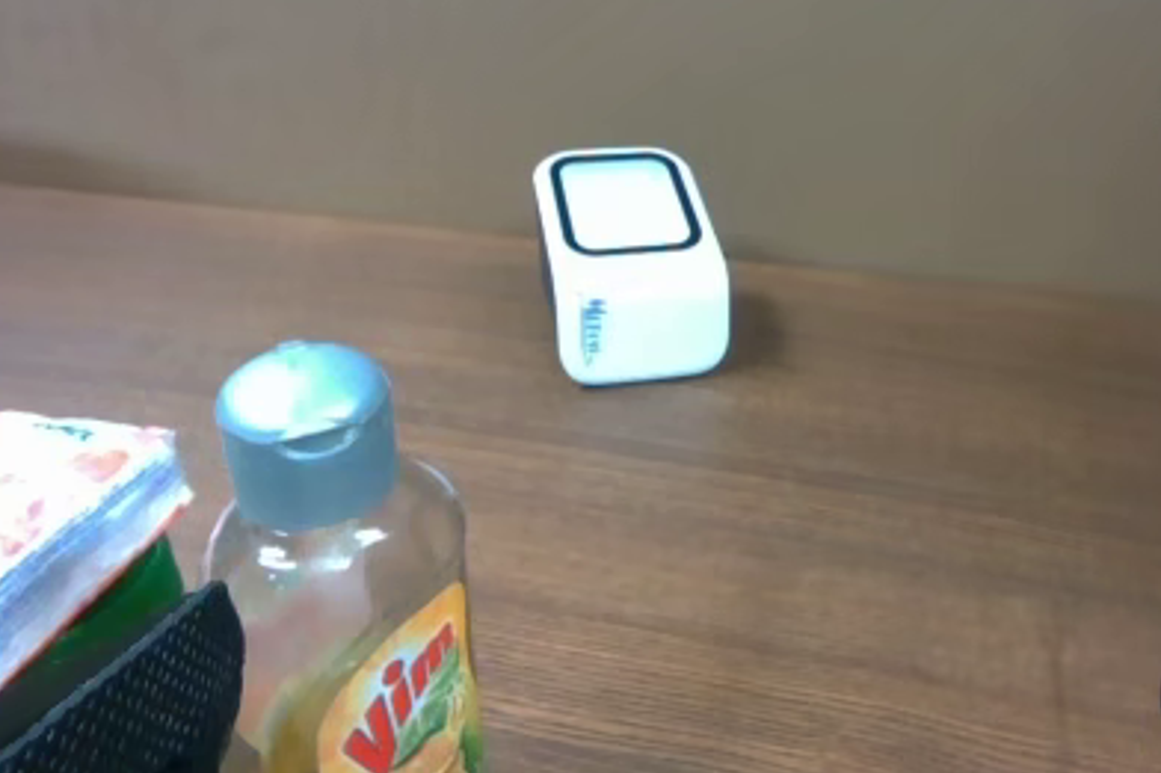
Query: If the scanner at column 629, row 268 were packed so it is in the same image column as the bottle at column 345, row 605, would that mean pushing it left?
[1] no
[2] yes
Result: 2
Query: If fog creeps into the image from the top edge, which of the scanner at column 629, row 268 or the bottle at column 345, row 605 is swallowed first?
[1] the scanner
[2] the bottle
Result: 1
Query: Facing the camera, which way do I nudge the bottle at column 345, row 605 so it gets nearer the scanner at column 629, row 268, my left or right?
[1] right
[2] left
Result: 2
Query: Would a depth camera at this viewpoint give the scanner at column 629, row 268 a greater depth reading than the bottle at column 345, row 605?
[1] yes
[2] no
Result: 1
